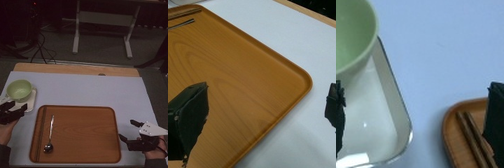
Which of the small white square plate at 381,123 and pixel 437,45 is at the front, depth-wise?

Looks like the small white square plate at 381,123.

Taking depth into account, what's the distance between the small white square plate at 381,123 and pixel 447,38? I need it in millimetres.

Estimated: 135 mm.

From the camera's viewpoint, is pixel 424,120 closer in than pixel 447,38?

Yes.

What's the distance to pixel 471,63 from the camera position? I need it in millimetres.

It's 282 mm away.

